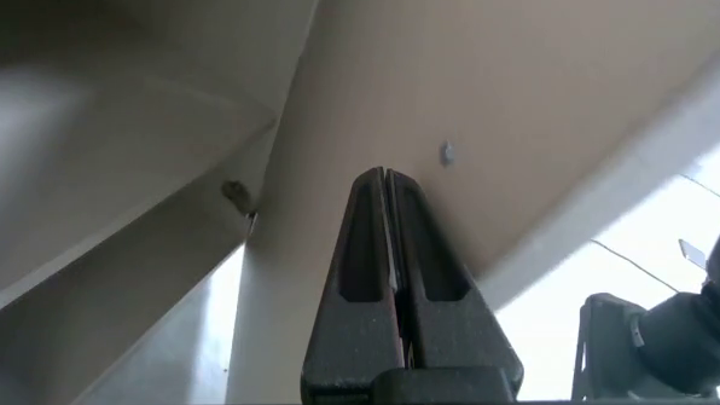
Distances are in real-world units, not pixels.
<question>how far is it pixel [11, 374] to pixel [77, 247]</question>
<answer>roughly 29.6 cm</answer>
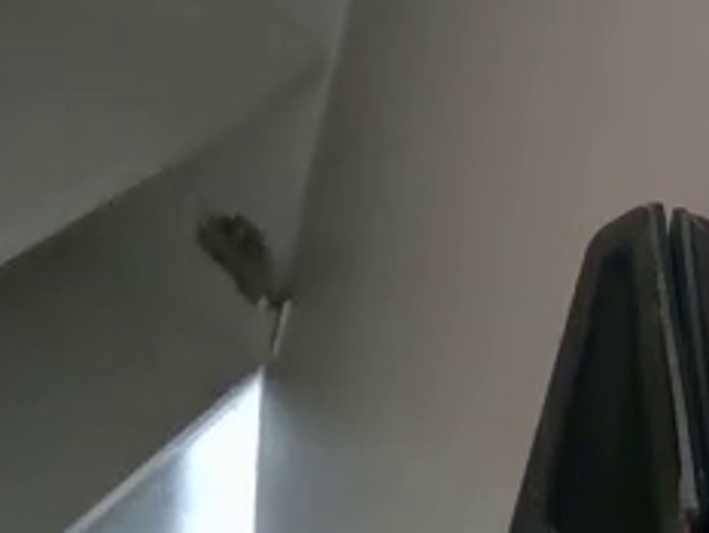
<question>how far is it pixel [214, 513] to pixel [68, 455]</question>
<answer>roughly 14.8 cm</answer>
